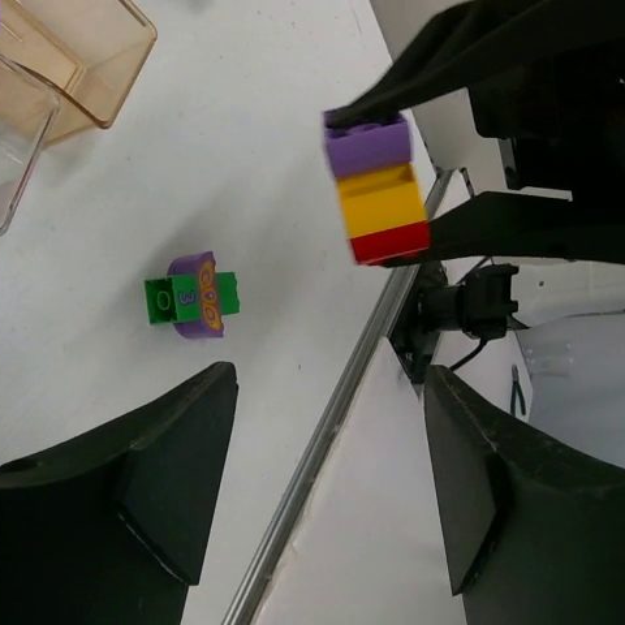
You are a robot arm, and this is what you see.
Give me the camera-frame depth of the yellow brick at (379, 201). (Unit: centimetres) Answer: 19.1 centimetres from the camera.
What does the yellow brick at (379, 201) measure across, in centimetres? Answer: It's about 2.9 centimetres across.
